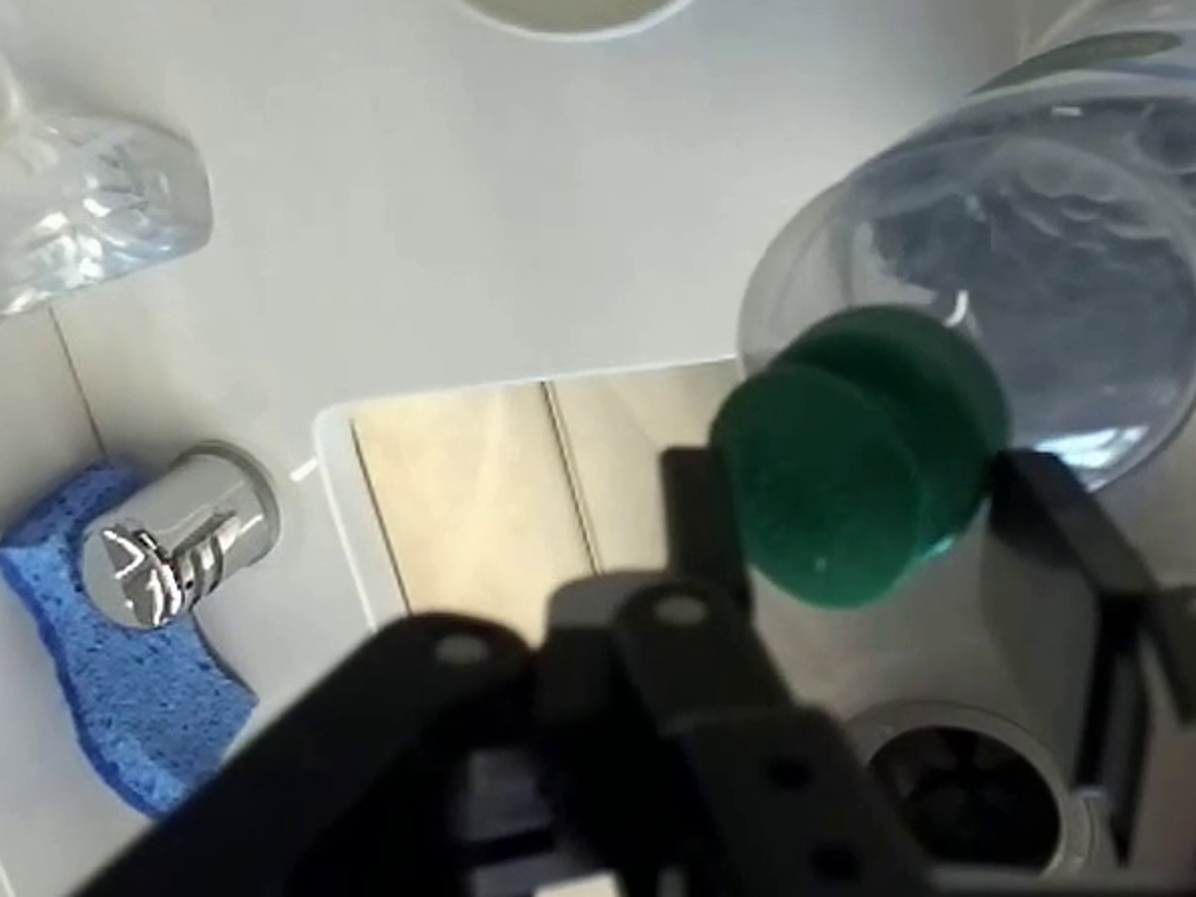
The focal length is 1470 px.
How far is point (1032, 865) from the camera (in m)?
0.662
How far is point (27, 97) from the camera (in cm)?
48.0
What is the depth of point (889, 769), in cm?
68.2
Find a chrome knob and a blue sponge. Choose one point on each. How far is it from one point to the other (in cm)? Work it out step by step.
Chrome knob: pixel (181, 533), depth ~ 47.4 cm
Blue sponge: pixel (151, 664), depth ~ 50.2 cm
Offset across the image ~ 5.0 cm
Depth offset = 50.2 - 47.4 = 2.8 cm
Total distance = sqrt(offset across the image**2 + depth offset**2) = sqrt(5.0**2 + 2.8**2) = 5.7 cm
